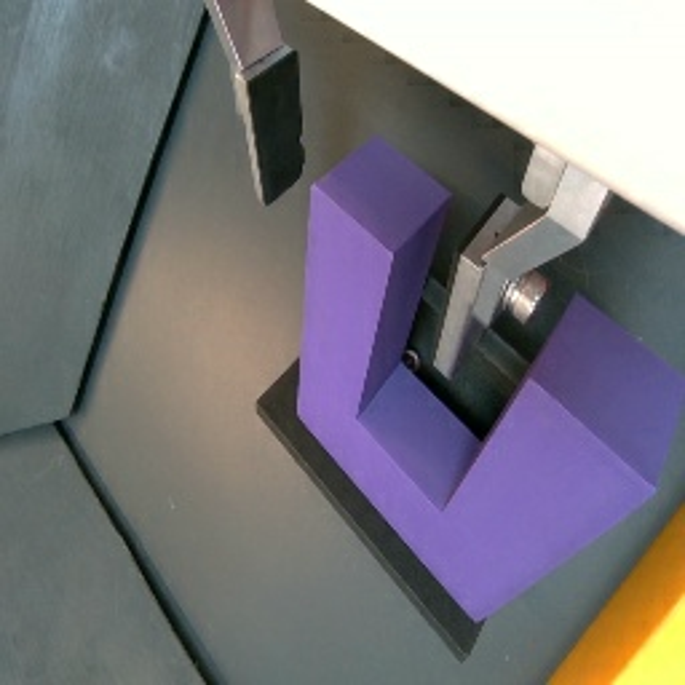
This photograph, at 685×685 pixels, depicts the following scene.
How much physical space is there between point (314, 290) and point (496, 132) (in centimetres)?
10.6

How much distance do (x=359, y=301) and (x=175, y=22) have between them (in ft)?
0.675

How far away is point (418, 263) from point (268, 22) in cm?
7.8

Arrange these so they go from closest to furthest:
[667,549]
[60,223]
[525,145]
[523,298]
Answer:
[523,298] → [667,549] → [525,145] → [60,223]

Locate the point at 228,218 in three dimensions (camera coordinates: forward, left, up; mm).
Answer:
(251, 64, 56)

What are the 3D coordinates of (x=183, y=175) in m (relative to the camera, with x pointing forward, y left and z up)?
(0.266, 0.097, 0.080)

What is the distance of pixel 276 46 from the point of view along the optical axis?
0.461 feet

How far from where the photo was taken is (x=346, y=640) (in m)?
0.222

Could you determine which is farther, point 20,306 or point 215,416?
point 20,306

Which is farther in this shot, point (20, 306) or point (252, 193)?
point (20, 306)

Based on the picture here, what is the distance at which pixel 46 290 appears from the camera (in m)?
0.279

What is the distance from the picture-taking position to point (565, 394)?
94 millimetres

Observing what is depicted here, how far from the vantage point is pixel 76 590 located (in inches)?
10.79

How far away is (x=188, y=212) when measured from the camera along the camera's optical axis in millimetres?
264

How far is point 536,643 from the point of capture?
0.596ft

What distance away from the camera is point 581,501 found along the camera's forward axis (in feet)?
0.326

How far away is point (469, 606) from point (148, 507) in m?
0.222

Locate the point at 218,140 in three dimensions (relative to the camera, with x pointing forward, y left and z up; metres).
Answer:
(0.253, 0.071, 0.092)

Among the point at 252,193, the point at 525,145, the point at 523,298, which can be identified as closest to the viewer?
the point at 523,298

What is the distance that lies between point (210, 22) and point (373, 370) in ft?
0.676

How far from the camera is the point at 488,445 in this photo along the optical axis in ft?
0.374

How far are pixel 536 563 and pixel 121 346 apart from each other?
0.277 metres

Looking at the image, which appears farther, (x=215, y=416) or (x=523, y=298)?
(x=215, y=416)
